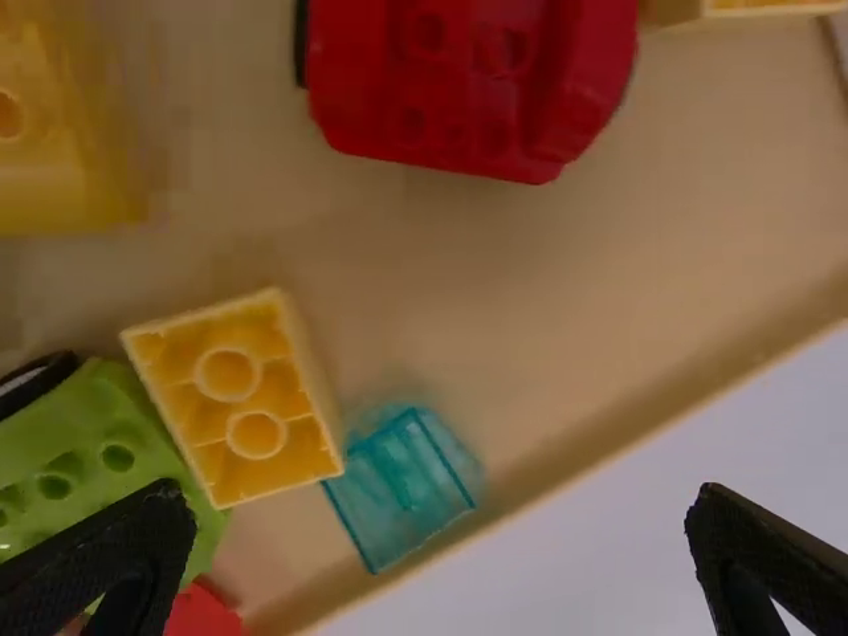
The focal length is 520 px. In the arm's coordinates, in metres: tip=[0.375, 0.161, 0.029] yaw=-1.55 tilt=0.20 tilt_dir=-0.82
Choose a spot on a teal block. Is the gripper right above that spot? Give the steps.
Teal block: pixel (403, 486)
Going straight down, the gripper lands at: (414, 409)
Error right in the picture ≈ -0.004 m
Error up in the picture ≈ -0.020 m
Picture right, in the arm's axes = (cos(yaw), sin(yaw)) = (cos(-1.55), sin(-1.55)) = (0.021, -1.000)
Picture up, in the arm's axes = (-sin(yaw), cos(yaw)) = (1.000, 0.021)
Move = error right × picture right + error up × picture up = -0.004 × (0.021, -1.000) + (-0.020) × (1.000, 0.021) = (-0.020, 0.004) m
New position = tip + move = (0.375, 0.161) + (-0.020, 0.004) = (0.355, 0.165) m
Distance to move = √((-0.020)² + 0.004²) = 0.02040 m
Lined up (within 0.02 m)? 0.02040 ≥ 0.02, so no
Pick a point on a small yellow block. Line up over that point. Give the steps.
Small yellow block: pixel (232, 390)
Going straight down, the gripper lands at: (414, 409)
Error right in the picture ≈ -0.041 m
Error up in the picture ≈ 0.014 m
Picture right, in the arm's axes = (cos(yaw), sin(yaw)) = (cos(-1.55), sin(-1.55)) = (0.021, -1.000)
Picture up, in the arm's axes = (-sin(yaw), cos(yaw)) = (1.000, 0.021)
Move = error right × picture right + error up × picture up = -0.041 × (0.021, -1.000) + 0.014 × (1.000, 0.021) = (0.013, 0.041) m
New position = tip + move = (0.375, 0.161) + (0.013, 0.041) = (0.388, 0.202) m
Distance to move = √(0.013² + 0.041²) = 0.043 m
Lined up before moving (within 0.02 m)? 0.043 ≥ 0.02, so no
